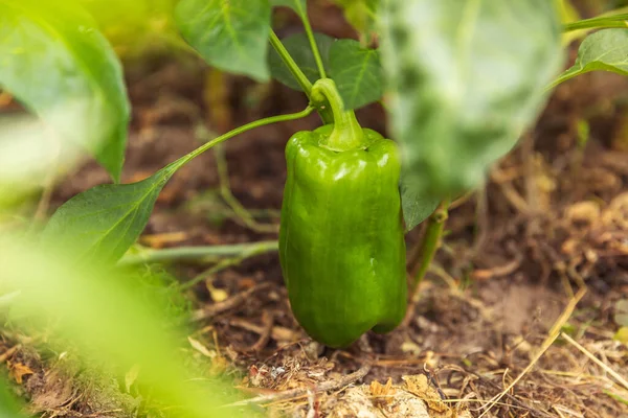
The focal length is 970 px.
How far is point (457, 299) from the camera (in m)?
0.590
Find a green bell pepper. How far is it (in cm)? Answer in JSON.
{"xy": [342, 228], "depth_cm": 46.4}
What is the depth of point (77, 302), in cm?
23.7
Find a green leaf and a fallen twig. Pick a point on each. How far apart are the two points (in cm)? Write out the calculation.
Green leaf: pixel (106, 217), depth ≈ 45.2 cm
Fallen twig: pixel (307, 390), depth ≈ 46.6 cm
Gap in the image plane ≈ 12.5 cm
Depth gap = 46.6 − 45.2 = 1.4 cm
Straight-line distance = √(gap in the image plane² + depth gap²) = √(12.5² + 1.4²) = 12.6 cm
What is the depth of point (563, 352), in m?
0.542
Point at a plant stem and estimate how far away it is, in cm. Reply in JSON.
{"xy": [198, 253], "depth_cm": 59.2}
